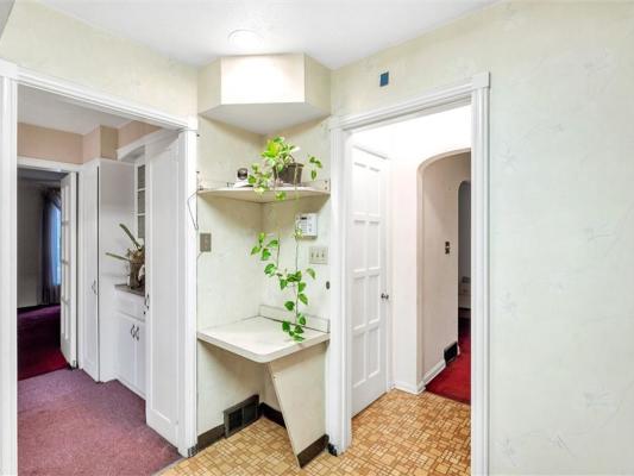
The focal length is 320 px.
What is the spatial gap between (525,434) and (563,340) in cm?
45

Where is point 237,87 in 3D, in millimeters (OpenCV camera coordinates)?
(-468, -883, 1907)

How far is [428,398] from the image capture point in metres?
2.73

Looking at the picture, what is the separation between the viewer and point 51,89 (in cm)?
149

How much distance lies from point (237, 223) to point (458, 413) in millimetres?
2206

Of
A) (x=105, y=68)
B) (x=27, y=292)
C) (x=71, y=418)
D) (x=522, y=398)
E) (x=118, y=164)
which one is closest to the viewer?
(x=522, y=398)

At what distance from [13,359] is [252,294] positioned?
1.32 m

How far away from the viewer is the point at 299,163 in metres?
2.09

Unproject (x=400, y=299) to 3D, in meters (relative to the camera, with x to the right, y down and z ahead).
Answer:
(0.74, 0.55, 2.90)

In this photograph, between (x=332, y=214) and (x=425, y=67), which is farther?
(x=332, y=214)

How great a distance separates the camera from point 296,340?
187 centimetres

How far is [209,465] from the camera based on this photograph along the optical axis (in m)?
1.93

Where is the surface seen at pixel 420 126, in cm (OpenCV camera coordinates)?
(89, -95, 278)

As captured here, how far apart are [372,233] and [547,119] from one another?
4.87ft

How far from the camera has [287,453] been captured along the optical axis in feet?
6.66

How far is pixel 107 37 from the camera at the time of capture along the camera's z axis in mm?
1673

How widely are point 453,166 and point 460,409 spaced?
2304 mm

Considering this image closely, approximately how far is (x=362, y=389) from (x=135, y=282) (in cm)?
219

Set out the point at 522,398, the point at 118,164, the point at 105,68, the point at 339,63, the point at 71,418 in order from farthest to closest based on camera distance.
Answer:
the point at 118,164
the point at 71,418
the point at 339,63
the point at 105,68
the point at 522,398

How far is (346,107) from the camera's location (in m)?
2.01

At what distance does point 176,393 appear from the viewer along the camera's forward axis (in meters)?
2.08

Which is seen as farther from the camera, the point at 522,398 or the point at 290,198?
the point at 290,198

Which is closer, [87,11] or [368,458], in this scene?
[87,11]
